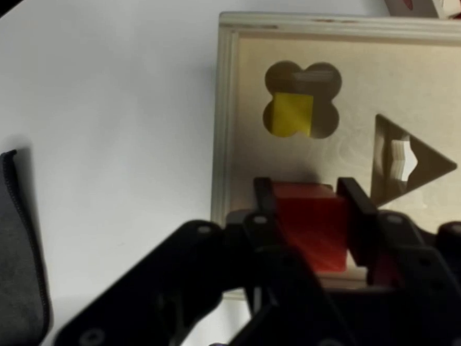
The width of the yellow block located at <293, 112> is 0.021 meters.
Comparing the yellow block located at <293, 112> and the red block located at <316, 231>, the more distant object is the yellow block.
